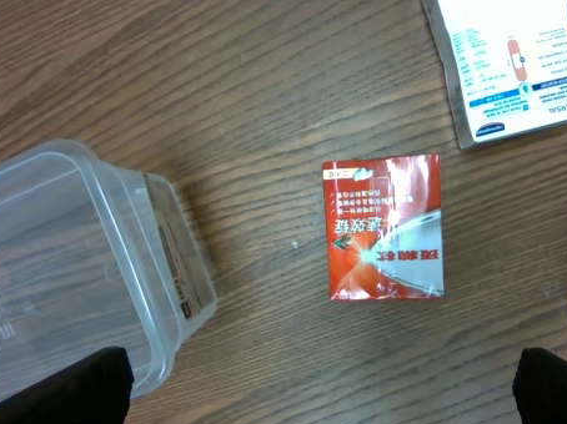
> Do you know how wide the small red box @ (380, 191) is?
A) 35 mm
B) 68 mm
B)
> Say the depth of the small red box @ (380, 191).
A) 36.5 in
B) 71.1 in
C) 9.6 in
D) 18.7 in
C)
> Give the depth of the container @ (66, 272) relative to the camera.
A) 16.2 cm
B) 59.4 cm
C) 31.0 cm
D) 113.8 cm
C)
